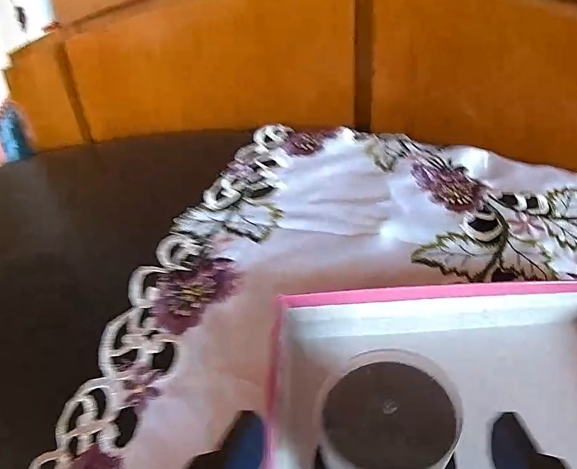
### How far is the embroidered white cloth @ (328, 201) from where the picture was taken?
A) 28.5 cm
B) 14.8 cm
A)

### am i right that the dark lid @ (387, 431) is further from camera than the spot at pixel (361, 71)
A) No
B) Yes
A)

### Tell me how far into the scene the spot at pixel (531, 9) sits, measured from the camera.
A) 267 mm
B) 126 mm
A)

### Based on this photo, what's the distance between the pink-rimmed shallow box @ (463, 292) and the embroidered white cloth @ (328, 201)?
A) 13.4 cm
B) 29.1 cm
A)

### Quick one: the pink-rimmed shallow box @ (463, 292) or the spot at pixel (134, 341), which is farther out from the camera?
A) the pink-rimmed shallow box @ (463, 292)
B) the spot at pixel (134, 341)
B)

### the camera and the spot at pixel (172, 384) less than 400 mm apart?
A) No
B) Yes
B)

